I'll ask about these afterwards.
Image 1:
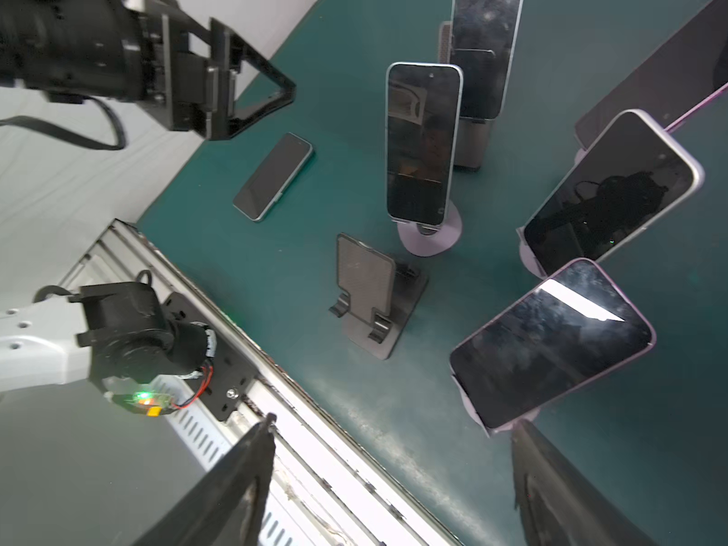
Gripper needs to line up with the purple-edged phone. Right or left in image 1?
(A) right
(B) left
(A)
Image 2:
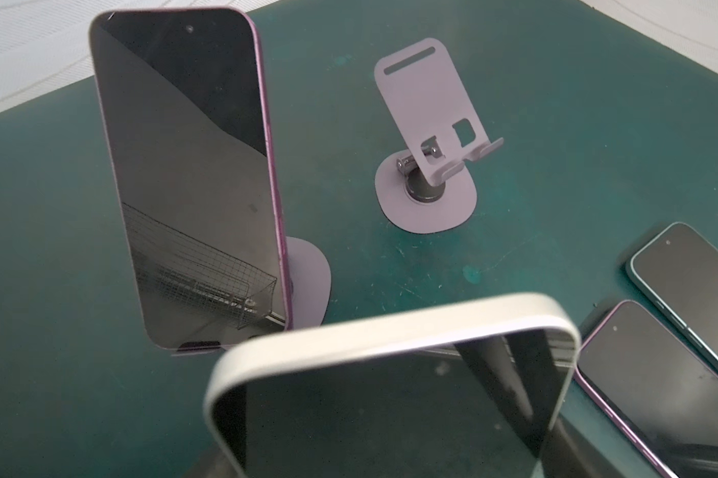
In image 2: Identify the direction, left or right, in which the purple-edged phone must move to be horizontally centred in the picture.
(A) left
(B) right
(B)
